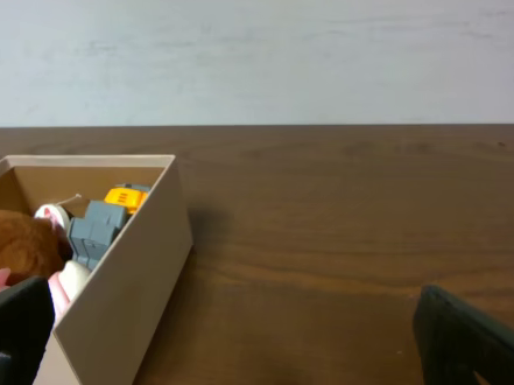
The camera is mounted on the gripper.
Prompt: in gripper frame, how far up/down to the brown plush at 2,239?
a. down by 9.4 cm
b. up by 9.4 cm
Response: a.

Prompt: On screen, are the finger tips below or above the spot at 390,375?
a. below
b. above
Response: b.

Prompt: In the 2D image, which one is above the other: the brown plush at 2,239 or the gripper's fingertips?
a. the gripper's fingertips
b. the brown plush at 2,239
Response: b.

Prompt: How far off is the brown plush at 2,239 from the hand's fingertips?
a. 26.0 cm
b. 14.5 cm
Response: a.

